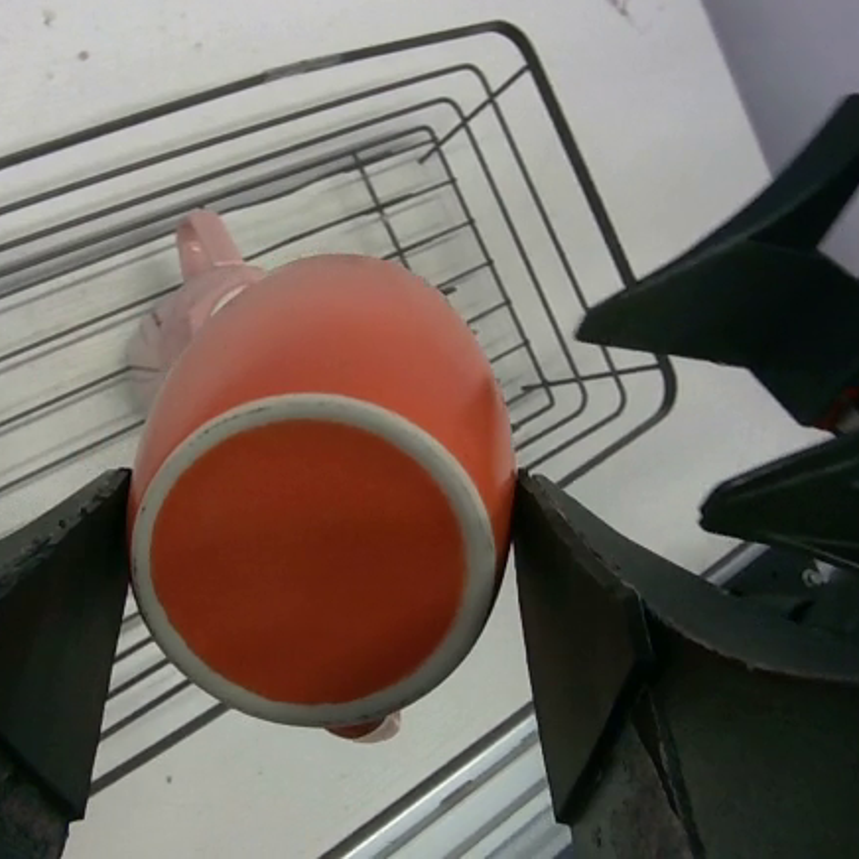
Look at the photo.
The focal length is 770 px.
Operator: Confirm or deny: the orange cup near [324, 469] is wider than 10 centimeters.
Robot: no
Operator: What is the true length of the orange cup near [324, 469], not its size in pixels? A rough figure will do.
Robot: 10 centimeters
